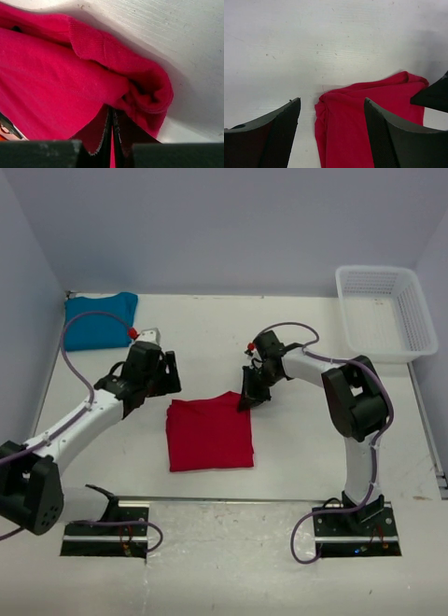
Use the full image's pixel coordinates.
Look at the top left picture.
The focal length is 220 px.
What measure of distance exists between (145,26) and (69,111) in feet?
0.341

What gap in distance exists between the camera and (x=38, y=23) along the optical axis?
0.136 meters

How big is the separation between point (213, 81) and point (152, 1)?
4.5 centimetres

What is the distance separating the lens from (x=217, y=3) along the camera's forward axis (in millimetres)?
72

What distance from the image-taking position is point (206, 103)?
0.353ft

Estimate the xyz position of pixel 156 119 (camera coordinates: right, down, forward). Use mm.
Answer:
(26, 21, 130)

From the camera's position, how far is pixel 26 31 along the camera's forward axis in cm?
15.2

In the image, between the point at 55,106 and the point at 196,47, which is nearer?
the point at 196,47

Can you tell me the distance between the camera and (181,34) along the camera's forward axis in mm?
89

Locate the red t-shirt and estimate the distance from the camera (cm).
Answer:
(44, 79), 14.7 cm

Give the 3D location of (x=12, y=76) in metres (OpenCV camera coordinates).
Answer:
(-0.085, -0.007, 0.185)

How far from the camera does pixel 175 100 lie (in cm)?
11.9

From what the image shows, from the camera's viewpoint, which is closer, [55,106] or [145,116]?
[145,116]

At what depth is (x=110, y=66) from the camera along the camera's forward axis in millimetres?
114

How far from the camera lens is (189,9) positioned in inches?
3.10

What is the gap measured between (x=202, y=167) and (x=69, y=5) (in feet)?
0.347

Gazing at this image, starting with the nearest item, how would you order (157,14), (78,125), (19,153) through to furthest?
(19,153), (157,14), (78,125)

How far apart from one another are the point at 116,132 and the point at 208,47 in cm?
5.1
